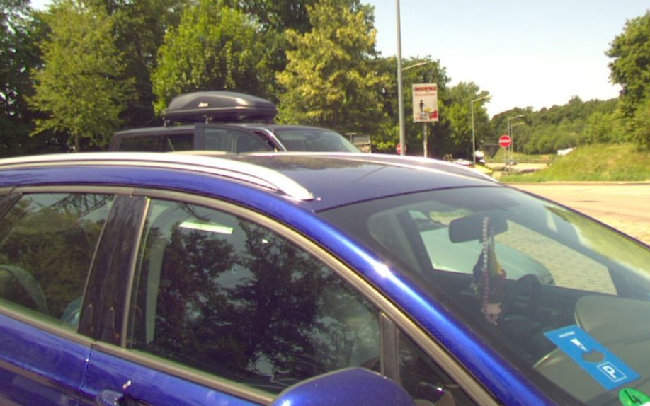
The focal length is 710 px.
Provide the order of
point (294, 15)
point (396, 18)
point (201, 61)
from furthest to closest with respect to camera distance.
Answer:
point (294, 15) → point (201, 61) → point (396, 18)

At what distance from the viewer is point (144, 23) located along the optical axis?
151ft

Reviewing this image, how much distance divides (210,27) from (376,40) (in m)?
13.0

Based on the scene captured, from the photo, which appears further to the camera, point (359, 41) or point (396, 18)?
point (396, 18)

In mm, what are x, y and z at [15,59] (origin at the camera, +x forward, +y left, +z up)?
(37534, 16973, 7672)

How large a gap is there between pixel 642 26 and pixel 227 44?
32.1 m

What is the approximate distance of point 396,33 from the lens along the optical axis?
2695cm

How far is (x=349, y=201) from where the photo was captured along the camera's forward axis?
2507mm

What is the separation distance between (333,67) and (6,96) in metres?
25.2

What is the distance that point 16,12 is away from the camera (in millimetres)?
41837

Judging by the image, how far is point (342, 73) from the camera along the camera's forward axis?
2337 cm

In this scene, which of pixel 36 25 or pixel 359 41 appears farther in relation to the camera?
pixel 36 25

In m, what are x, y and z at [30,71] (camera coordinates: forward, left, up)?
(37.47, 16.09, 6.99)

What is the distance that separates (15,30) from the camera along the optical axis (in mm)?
38097

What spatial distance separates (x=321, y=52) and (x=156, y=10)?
28.1 meters

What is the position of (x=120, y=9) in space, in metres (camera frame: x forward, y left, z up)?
(45.92, 13.69, 12.60)

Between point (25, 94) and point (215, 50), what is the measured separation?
35.5ft

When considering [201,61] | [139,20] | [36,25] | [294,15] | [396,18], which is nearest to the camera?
[396,18]

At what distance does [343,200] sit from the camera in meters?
2.48

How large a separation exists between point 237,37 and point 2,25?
14733mm

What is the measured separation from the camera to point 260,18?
2802 inches

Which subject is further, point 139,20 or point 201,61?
point 139,20

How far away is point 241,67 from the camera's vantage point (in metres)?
34.4
